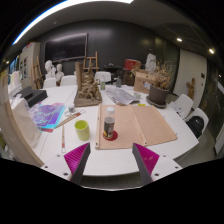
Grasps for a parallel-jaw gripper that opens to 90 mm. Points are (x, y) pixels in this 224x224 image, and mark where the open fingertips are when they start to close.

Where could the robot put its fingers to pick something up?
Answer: [[74, 130], [89, 126]]

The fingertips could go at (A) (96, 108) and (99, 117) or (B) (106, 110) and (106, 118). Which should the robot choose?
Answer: B

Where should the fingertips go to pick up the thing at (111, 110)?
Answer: [[102, 116], [116, 112]]

